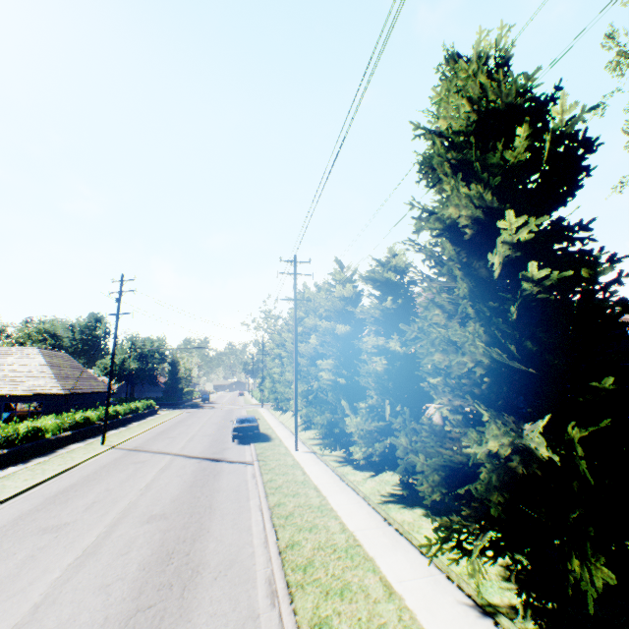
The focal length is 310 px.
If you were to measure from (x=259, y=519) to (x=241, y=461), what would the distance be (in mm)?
7497

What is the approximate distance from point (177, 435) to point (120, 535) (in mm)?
17796

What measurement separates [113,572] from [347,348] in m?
12.3

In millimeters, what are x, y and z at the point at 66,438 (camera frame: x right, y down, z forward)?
(-16916, 8475, 21438)

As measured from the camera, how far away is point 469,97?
6871 millimetres

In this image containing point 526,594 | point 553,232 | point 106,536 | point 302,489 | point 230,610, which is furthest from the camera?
point 302,489

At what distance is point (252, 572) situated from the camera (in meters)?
6.64

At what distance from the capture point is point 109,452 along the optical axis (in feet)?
62.6

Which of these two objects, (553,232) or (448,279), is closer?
(553,232)

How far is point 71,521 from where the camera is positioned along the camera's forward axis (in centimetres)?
931

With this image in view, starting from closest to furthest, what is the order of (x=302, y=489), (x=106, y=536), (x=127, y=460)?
(x=106, y=536)
(x=302, y=489)
(x=127, y=460)

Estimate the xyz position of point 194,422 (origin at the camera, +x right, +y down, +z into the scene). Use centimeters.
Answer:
(-1299, 1161, 3394)

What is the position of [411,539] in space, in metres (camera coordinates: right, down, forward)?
(2.36, 5.47, 7.66)

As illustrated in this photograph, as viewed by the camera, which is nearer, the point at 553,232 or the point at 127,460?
the point at 553,232

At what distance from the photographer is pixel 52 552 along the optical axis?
755 centimetres

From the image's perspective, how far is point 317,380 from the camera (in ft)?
69.4

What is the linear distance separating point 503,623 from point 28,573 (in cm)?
928

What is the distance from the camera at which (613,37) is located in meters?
17.9

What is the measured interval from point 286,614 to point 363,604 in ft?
4.34

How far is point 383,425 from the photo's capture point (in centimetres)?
1084

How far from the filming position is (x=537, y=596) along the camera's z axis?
198 inches

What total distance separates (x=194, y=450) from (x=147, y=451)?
280 cm

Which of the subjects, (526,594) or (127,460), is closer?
(526,594)
